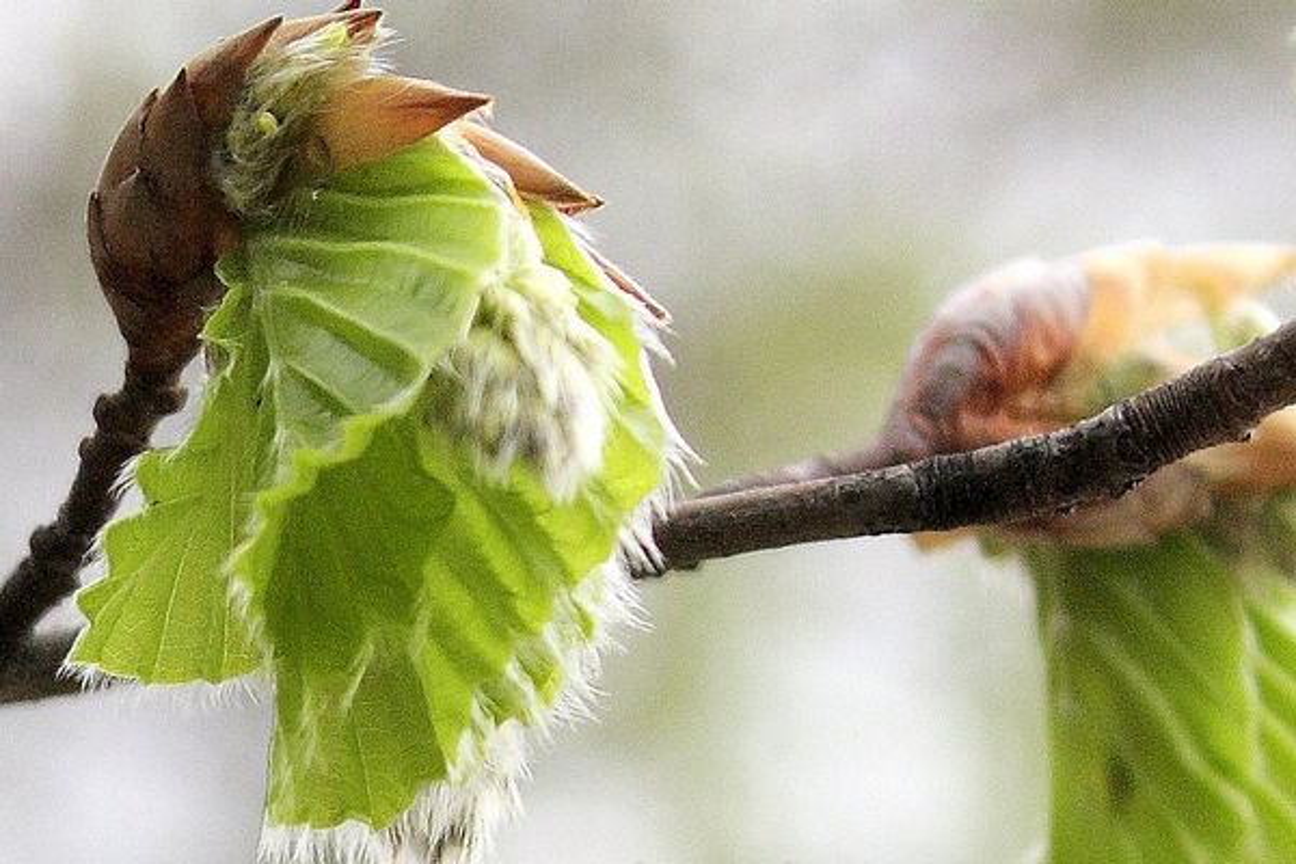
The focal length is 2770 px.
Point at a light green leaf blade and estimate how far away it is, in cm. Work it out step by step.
Location: (437, 599)
Edges: (273, 819), (636, 340)
Apparent size = √((636 - 273)² + (819 - 340)²) = 601 px
Physical size ≈ 2.6 cm
Depth = focal length · physical size / apparent size = 2770 · 2.6 / 601 = 12.0 cm
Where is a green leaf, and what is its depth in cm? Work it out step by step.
Location: (381, 489)
Edges: (303, 826), (459, 152)
Apparent size = √((459 - 303)² + (826 - 152)²) = 692 px
Physical size ≈ 3.0 cm
Depth = focal length · physical size / apparent size = 2770 · 3.0 / 692 = 12.0 cm
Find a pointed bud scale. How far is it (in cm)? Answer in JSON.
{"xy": [387, 117], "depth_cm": 12.0}
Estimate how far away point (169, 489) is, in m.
0.124
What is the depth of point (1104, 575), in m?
0.156
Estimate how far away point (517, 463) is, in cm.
11.6
